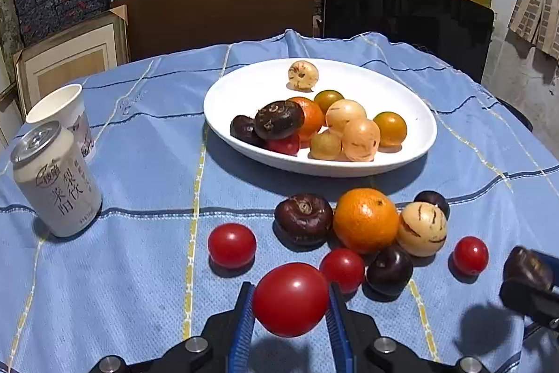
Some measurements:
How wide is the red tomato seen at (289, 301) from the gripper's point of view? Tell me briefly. Close to 3.0 cm.
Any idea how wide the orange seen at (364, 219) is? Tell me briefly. 4.5 cm
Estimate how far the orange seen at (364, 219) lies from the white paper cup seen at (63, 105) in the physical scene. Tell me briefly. I'd say 29.4 cm.
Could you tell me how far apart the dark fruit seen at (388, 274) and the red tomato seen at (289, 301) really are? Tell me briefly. Estimated: 9.1 cm.
